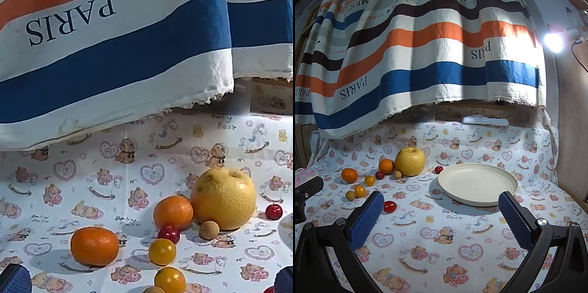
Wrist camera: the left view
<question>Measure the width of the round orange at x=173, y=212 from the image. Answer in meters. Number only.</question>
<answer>0.049</answer>
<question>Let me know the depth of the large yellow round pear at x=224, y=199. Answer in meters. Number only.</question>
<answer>0.343</answer>
